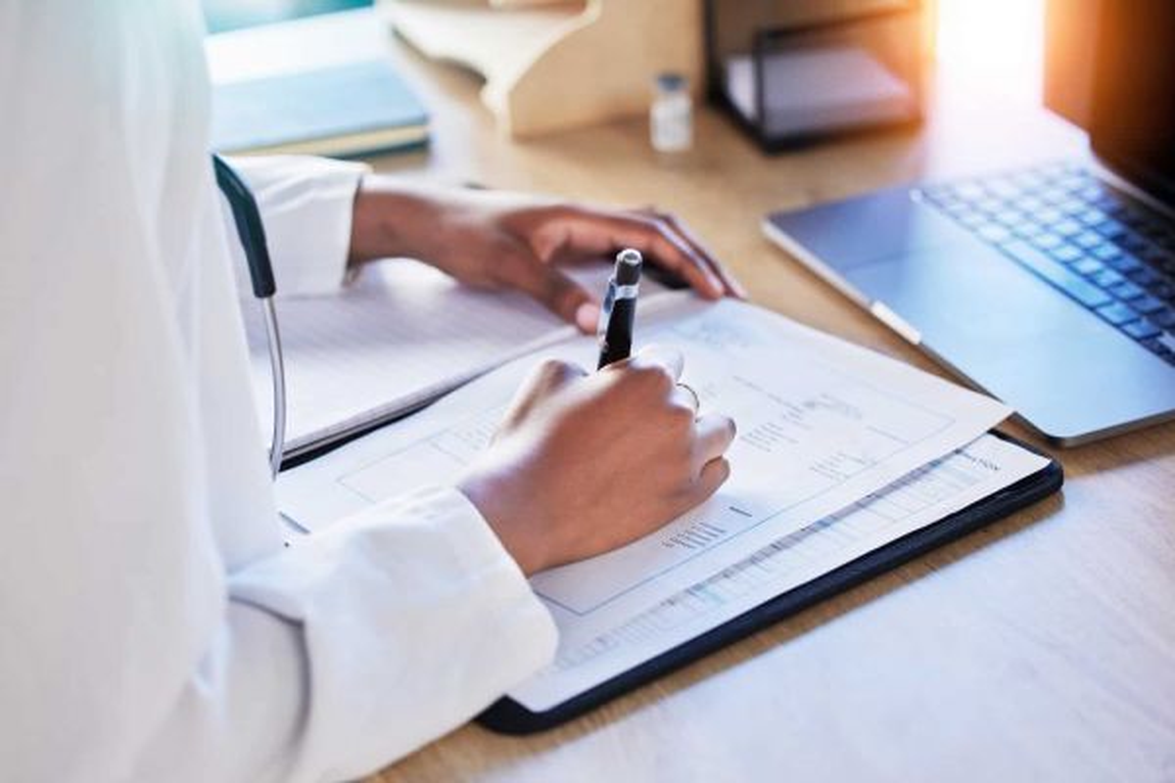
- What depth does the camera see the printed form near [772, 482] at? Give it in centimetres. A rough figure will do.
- 107 cm.
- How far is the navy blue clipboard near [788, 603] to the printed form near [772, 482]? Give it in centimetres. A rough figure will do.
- 9 cm.
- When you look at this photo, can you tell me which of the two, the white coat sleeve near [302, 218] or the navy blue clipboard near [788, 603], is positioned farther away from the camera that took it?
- The white coat sleeve.
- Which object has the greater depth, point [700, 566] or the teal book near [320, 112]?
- The teal book near [320, 112].
